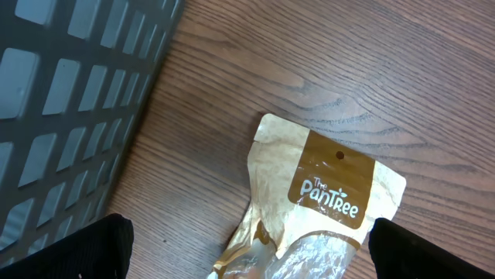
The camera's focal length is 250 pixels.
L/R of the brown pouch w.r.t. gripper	Right.
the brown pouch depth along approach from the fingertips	99 millimetres.
